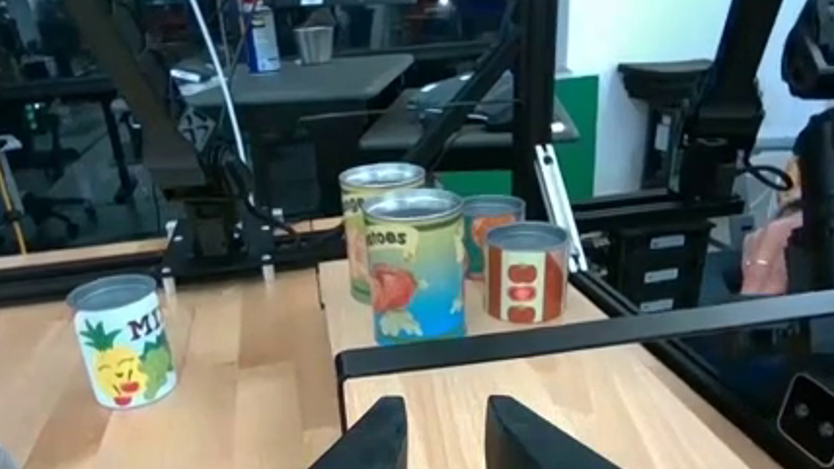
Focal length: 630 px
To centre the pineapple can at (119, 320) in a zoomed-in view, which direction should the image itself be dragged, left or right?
Right.
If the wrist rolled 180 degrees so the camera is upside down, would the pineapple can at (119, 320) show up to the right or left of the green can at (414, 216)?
Right.
